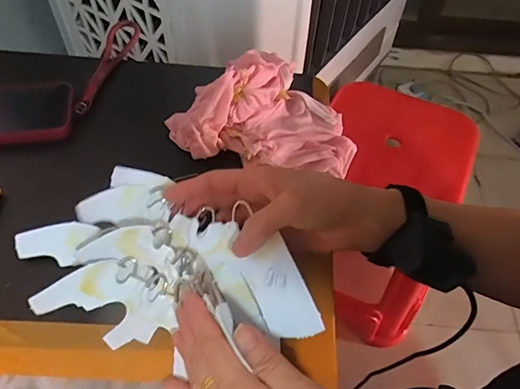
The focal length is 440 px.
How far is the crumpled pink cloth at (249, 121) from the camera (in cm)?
46.4
